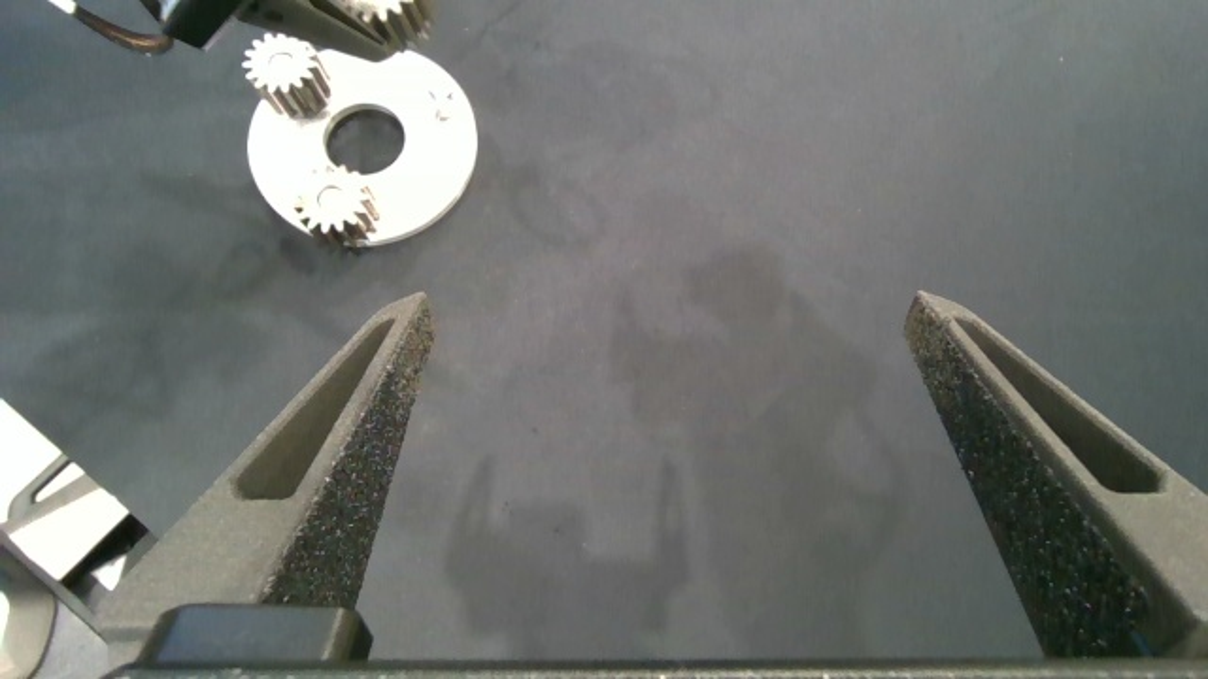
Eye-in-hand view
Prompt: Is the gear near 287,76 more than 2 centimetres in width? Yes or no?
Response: yes

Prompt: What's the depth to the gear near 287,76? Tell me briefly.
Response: It's about 36.0 centimetres away.

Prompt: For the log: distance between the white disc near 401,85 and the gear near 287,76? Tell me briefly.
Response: About 6.5 centimetres.

